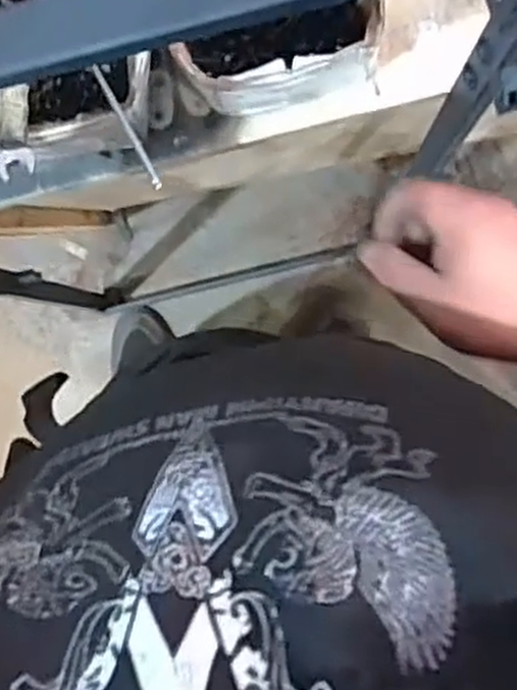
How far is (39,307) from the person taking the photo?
1.46 m

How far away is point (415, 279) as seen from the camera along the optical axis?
1.588 feet

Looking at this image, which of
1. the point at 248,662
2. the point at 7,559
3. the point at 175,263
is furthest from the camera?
the point at 175,263

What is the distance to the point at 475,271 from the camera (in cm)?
45.7

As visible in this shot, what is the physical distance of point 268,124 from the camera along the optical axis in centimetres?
62.3

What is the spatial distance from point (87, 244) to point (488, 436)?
875mm

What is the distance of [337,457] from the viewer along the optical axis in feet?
1.01

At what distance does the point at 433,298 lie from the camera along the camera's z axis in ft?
1.55

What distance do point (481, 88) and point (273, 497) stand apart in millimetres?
354

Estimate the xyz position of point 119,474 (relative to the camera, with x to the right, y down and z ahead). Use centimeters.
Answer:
(-5.4, 4.8, 32.9)

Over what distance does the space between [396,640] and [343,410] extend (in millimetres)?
90

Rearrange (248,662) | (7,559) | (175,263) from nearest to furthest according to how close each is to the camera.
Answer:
(248,662) → (7,559) → (175,263)

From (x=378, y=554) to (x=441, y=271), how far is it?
0.23m

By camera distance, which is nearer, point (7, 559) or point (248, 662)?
point (248, 662)

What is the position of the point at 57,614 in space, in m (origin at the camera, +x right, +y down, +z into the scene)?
(-0.064, 0.083, 0.279)

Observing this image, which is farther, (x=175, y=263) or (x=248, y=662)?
(x=175, y=263)

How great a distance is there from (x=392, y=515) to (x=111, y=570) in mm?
95

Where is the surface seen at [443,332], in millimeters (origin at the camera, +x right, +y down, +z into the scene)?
(105, -10, 480)

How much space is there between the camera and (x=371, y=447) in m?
0.31

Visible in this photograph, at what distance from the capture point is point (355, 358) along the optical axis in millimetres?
821

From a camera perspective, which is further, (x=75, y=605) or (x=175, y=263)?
(x=175, y=263)

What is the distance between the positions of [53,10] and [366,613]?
249mm

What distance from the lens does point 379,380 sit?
807mm
